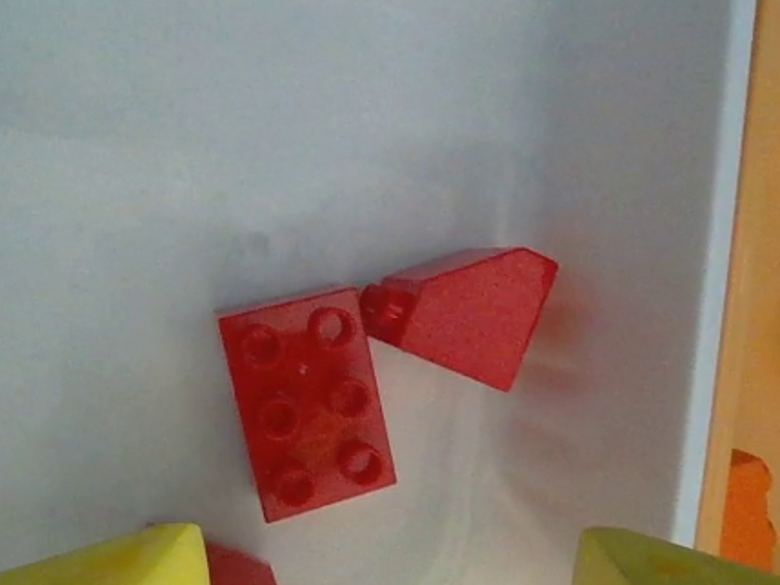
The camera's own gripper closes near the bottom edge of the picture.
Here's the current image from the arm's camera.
Query: Sideways, where's the white tub at (111, 104) compared to the fingertips?
Result: 6.4 centimeters left
Query: Depth estimate for the white tub at (111, 104), please.
Result: Around 16.1 centimeters
Query: In the camera's picture, would you move the gripper up or down to point at the white tub at (111, 104)?
Result: Up
